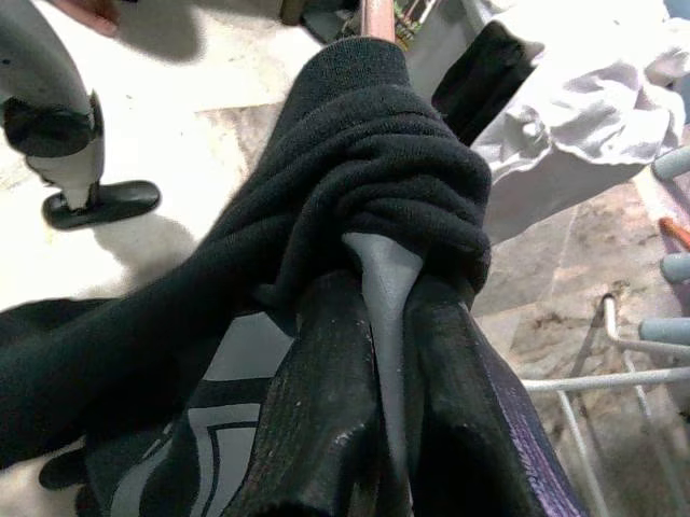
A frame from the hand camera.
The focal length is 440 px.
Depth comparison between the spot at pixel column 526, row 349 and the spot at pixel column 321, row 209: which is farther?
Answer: spot at pixel column 526, row 349
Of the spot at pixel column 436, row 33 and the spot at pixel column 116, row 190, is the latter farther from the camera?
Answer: yes
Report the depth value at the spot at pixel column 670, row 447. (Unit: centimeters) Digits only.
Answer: 110.2
